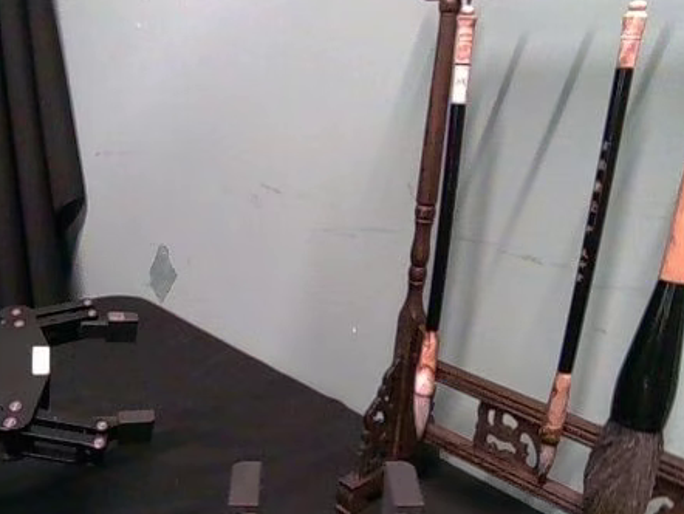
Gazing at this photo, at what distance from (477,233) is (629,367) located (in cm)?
16.4

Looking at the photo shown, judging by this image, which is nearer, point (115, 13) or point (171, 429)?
point (171, 429)

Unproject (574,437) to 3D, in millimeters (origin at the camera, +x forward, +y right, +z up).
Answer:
(337, 127, -99)

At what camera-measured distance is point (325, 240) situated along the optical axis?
1.796ft

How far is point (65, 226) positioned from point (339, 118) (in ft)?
2.125

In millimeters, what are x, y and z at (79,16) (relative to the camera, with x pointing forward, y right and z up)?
(826, -360, 331)

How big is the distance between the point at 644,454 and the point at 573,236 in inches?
5.66

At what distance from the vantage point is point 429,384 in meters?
0.386

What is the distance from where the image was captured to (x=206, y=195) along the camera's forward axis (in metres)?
0.674

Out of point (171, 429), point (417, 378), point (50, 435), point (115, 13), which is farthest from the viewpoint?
point (115, 13)

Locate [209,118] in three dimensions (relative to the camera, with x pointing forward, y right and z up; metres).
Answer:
(0.647, -0.141, 0.147)

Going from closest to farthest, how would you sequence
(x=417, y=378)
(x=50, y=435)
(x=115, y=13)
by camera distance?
1. (x=50, y=435)
2. (x=417, y=378)
3. (x=115, y=13)

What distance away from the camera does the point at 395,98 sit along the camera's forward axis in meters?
0.473

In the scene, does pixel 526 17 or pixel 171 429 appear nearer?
pixel 526 17

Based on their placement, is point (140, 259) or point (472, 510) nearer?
point (472, 510)

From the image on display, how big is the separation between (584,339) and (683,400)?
0.204 feet

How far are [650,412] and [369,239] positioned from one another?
268mm

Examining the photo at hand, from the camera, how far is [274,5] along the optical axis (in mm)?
553

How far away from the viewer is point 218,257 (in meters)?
0.674

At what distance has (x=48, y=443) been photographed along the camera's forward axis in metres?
0.281

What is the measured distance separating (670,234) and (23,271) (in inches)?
35.53

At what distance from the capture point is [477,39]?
41.6 cm

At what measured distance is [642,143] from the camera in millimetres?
353
